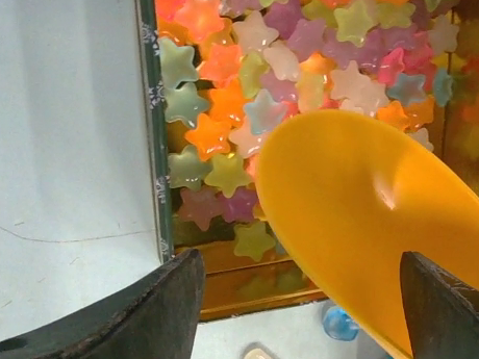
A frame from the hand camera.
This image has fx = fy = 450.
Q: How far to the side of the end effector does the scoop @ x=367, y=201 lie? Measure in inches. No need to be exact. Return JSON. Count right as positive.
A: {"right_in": 1}
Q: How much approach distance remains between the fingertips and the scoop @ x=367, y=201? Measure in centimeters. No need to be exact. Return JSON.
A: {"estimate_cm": 2}
